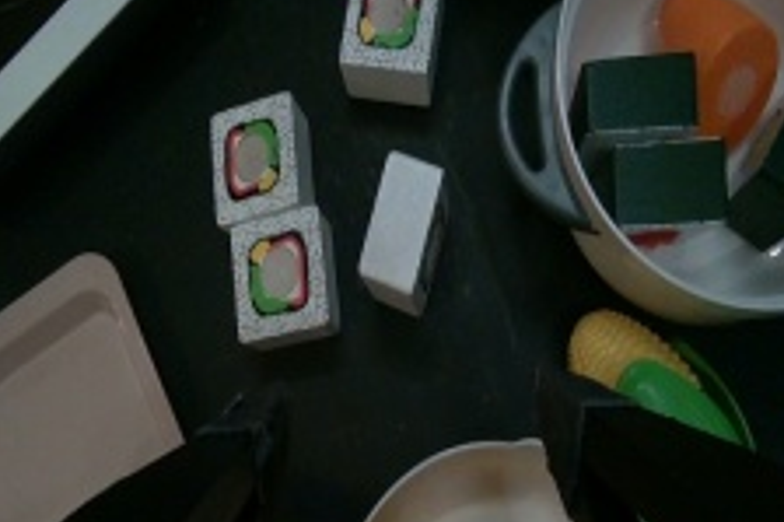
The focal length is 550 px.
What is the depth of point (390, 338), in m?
0.23
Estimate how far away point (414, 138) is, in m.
0.23
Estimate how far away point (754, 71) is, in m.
0.19
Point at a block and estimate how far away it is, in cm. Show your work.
Location: (393, 19)
Endpoints: (346, 27), (440, 35)
Size in pixels = sqrt((440 - 346)^2 + (35 - 27)^2) = 94 px
True size: about 3.8 cm
Depth = focal length * true size / size in pixels = 550 * 3.8 / 94 = 22.2 cm
